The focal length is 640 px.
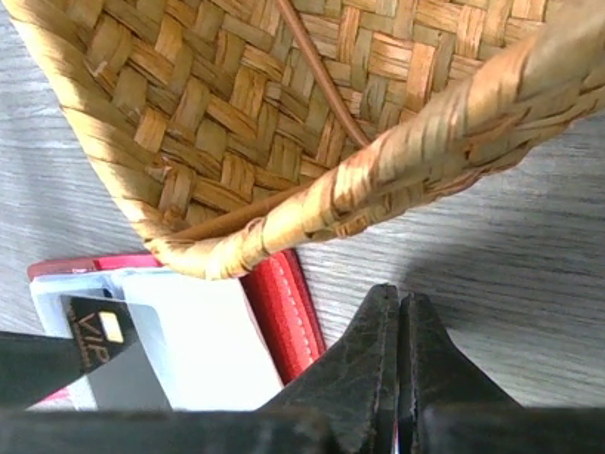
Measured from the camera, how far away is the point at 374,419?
7.6 cm

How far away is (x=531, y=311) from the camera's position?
5.02 inches

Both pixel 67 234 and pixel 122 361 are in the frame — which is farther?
pixel 67 234

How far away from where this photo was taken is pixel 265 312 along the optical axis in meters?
0.180

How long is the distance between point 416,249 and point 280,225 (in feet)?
0.239

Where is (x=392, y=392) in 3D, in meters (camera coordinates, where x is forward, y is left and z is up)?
(0.086, -0.012, -0.023)

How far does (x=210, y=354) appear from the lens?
20.2 centimetres

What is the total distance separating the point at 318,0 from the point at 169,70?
1.52 inches

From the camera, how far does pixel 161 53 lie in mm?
120

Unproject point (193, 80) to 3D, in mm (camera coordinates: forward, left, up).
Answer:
(123, 19, 27)

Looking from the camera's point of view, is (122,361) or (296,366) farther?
(122,361)

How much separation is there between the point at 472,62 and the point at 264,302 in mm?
91

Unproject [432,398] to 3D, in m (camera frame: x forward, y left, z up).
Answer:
(0.083, -0.017, -0.023)

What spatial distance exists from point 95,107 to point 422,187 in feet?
0.176

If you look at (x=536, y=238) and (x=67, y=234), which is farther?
(x=67, y=234)

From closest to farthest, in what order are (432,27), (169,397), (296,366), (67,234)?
(432,27) → (296,366) → (169,397) → (67,234)

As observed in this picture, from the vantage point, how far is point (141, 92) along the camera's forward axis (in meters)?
0.113

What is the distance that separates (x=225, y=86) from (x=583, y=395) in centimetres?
9.6

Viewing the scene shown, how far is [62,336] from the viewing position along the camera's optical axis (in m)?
0.266

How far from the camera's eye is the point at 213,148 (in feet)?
0.391

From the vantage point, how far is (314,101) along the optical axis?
14.1cm

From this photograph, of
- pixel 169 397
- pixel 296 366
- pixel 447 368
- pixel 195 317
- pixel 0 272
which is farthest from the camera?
pixel 0 272

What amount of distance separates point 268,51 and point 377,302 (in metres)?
0.059
